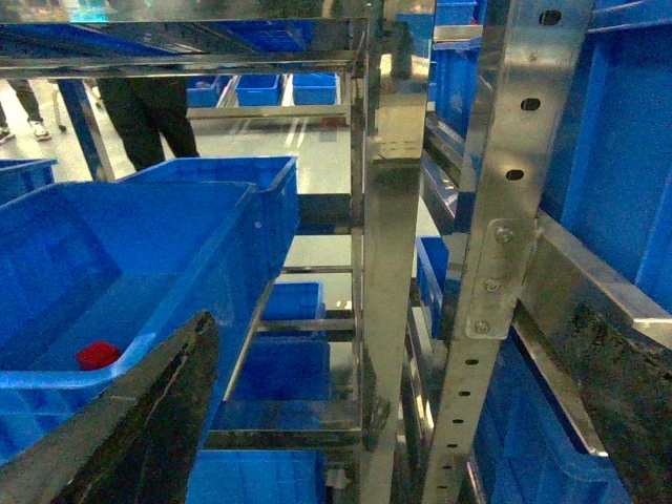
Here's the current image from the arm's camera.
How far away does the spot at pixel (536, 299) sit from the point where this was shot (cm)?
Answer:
about 33.8 centimetres
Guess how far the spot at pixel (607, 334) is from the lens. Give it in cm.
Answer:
about 8.6 centimetres
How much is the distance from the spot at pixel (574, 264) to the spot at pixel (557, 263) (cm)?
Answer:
about 1.9 centimetres
